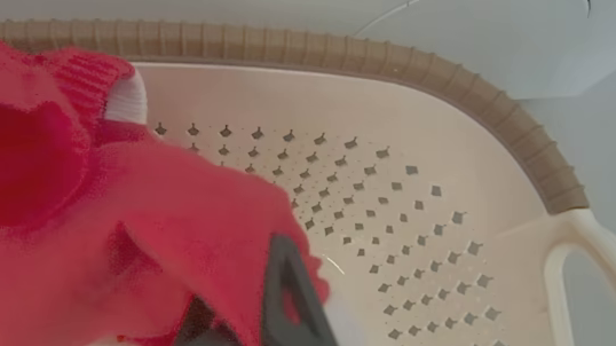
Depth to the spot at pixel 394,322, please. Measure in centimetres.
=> 20.6 centimetres
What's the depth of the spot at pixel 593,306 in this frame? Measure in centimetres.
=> 36.1 centimetres
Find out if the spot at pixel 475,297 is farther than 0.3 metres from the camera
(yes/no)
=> no
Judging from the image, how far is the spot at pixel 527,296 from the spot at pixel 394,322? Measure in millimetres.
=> 59 millimetres
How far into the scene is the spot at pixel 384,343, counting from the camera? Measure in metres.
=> 0.212 metres
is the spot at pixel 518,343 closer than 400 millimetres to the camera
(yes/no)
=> yes
